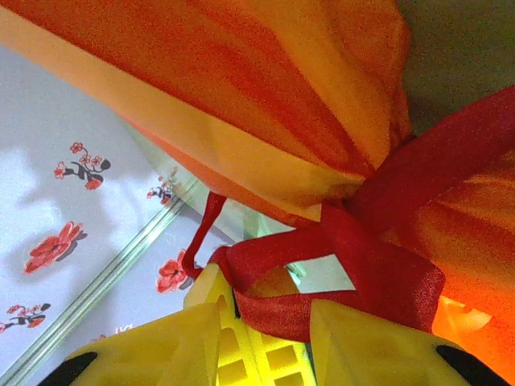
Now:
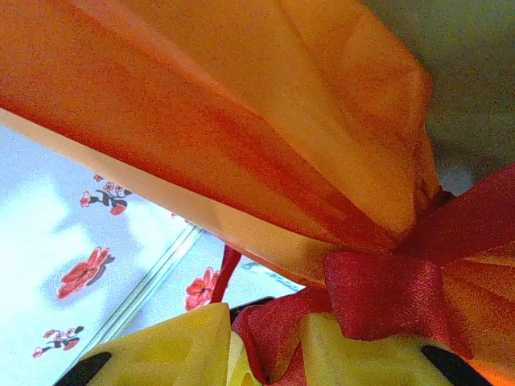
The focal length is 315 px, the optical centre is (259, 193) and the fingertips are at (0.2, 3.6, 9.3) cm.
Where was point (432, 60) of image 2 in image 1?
[411, 15]
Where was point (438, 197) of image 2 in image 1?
[409, 137]
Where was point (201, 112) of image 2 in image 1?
[206, 33]
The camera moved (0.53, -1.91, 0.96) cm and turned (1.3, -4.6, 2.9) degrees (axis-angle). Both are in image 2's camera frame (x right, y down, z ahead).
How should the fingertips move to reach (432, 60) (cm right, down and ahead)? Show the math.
Match in image 1: (411, 15)
Lens distortion: small
Corrected for the turn = (411, 15) rotated by (-1.3, 4.6, -2.9) degrees = (432, 9)
Shift in y = 9 − 60 = -51 px
Pixels from centre = 9 − 193 = -184 px
Depth = (focal length × move down − pixels from centre × move ahead) ÷ shift = (315 × (-1.91) − (-184) × 0.96) ÷ (-51) = (-601.65 − (-176.64)) ÷ (-51) = -425.01 ÷ (-51) = 8.3 cm
Right of the camera = (x − centre x) × depth ÷ focal length = (432 − 259) × 8.3 ÷ 315 = 4.6 cm
Down from the camera = (y − centre y) × depth ÷ focal length = (60 − 193) × 8.3 ÷ 315 = -3.5 cm
From the fingertips = (right, down, depth) − fingertips = (4.6, -3.5, 8.3) − (0.2, 3.6, 9.3) = (4.4, -7.1, -1.0) cm
Between the fingers? no
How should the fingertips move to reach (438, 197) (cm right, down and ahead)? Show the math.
Match in image 1: (409, 137)
Lens distortion: small
Corrected for the turn = (409, 137) rotated by (-1.3, 4.6, -2.9) degrees = (438, 134)
Shift in y = 134 − 197 = -63 px
Pixels from centre = 134 − 193 = -59 px
Depth = (focal length × move down − pixels from centre × move ahead) ÷ shift = (315 × (-1.91) − (-59) × 0.96) ÷ (-63) = (-601.65 − (-56.64)) ÷ (-63) = -545.01 ÷ (-63) = 8.7 cm
Right of the camera = (x − centre x) × depth ÷ focal length = (438 − 259) × 8.7 ÷ 315 = 4.9 cm
Down from the camera = (y − centre y) × depth ÷ focal length = (197 − 193) × 8.7 ÷ 315 = 0.1 cm
From the fingertips = (right, down, depth) − fingertips = (4.9, 0.1, 8.7) − (0.2, 3.6, 9.3) = (4.7, -3.5, -0.6) cm
Between the fingers? no
